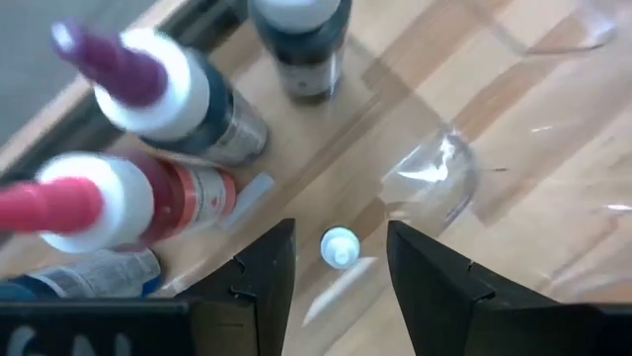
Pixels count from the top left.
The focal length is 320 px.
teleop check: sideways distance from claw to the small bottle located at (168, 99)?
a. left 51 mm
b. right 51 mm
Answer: a
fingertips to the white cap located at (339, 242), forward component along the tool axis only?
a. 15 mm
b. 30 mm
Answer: b
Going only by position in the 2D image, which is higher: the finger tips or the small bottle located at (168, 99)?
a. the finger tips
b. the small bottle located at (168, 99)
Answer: b
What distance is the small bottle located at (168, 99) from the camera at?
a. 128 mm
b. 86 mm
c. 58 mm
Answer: b
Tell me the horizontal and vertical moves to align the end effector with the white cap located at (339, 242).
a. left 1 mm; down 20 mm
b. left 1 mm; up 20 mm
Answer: a
